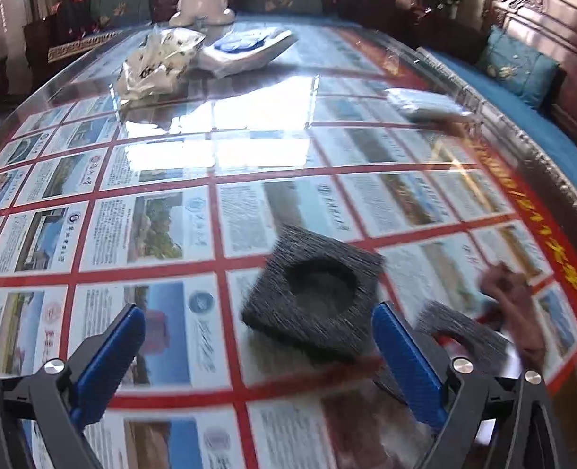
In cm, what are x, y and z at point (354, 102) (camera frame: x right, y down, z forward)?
(9.4, -17.9, 36.4)

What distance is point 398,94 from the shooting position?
0.371m

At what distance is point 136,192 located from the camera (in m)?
0.212

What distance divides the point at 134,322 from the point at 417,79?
2.094ft

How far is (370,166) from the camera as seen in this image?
26.7 centimetres

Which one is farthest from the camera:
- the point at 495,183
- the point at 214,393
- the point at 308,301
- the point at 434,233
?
the point at 495,183

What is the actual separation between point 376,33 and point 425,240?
102.5 centimetres

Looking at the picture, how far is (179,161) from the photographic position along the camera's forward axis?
24.2 cm

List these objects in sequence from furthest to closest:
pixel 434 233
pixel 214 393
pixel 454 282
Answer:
pixel 434 233 → pixel 454 282 → pixel 214 393

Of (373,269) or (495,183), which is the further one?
(495,183)

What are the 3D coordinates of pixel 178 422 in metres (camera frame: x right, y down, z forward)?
(-0.052, 0.095, 0.116)

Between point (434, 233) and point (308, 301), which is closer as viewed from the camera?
point (308, 301)

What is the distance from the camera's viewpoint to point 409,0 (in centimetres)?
122.7

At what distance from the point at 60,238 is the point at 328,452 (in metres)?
0.231

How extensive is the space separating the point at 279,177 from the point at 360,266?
112mm

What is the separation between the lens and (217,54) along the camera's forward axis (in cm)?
36.2

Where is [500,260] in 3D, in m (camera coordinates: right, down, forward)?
(0.191, 0.025, 0.208)

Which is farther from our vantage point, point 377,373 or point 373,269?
point 373,269

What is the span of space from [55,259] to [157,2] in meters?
1.552

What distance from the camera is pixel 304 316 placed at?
0.472ft

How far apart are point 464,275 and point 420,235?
0.049 metres

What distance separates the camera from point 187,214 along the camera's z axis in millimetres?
204

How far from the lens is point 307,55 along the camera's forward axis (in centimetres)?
50.5
